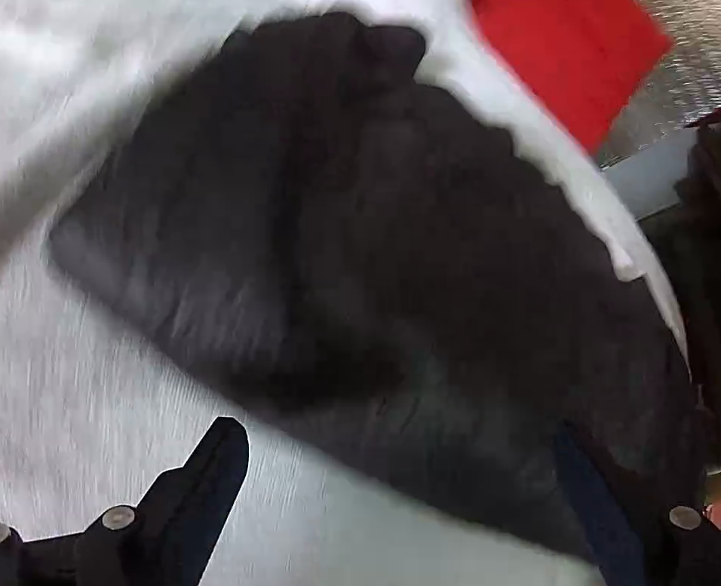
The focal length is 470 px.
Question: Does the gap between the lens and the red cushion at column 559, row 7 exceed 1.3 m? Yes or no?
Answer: No

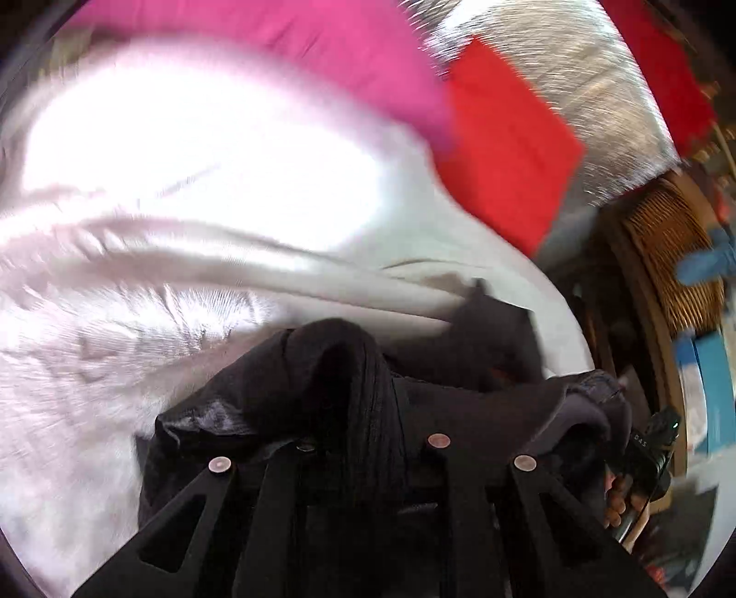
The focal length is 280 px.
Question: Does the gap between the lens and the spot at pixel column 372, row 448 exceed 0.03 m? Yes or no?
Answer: Yes

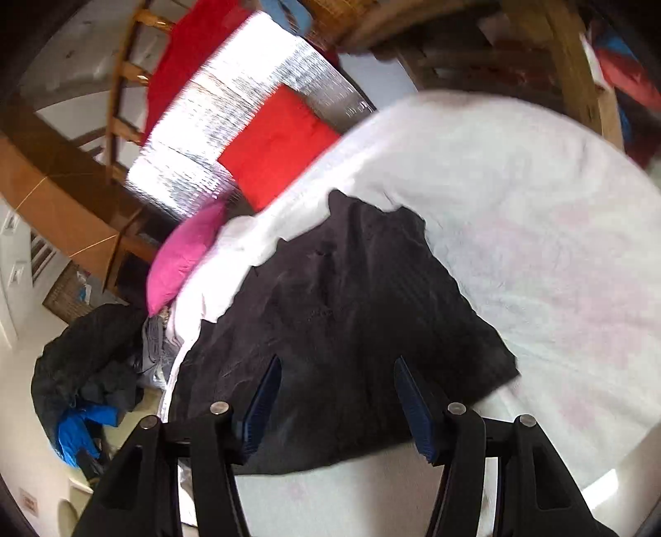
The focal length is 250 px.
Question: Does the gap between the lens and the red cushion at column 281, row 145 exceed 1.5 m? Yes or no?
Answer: No

